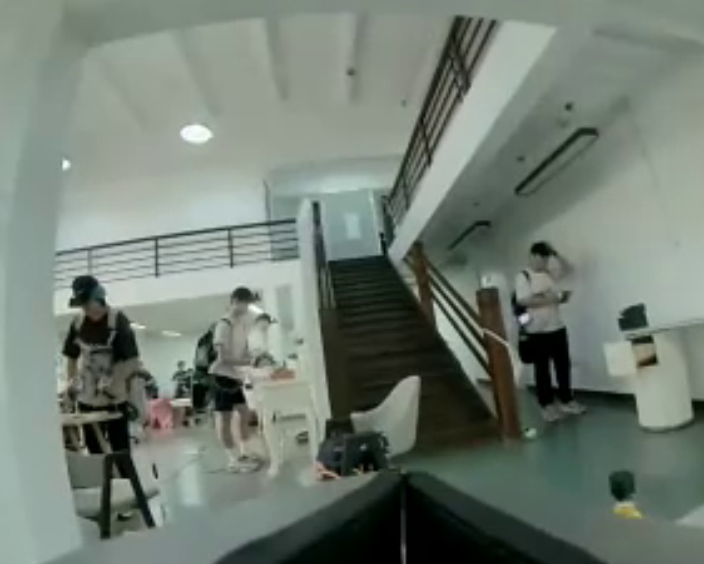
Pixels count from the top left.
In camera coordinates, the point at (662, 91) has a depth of 2.08m.
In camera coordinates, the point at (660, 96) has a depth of 2.11m.
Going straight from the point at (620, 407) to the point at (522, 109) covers 2.72m.
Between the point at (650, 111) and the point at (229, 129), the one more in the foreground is the point at (650, 111).
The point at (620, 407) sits 2.83m from the camera.
